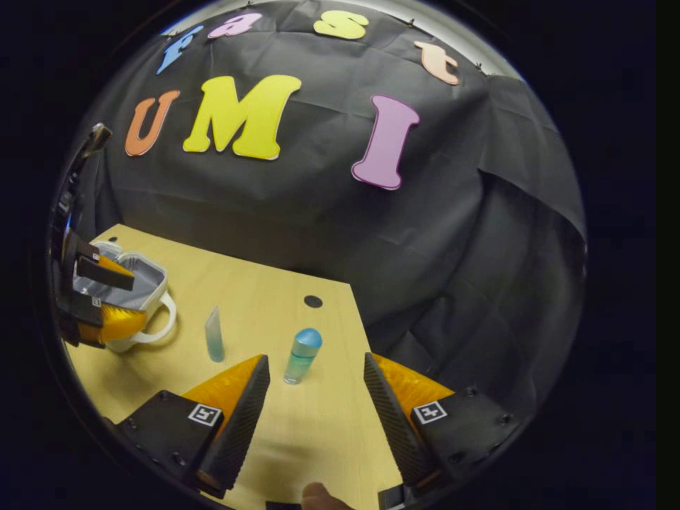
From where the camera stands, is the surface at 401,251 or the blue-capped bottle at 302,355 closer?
blue-capped bottle at 302,355

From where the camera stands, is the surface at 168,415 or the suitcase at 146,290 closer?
surface at 168,415

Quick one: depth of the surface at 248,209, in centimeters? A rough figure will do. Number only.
67

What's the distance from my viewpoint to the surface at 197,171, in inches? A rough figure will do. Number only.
23

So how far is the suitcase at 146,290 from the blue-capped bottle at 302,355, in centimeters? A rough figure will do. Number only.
41

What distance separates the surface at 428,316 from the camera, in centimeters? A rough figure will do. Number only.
89

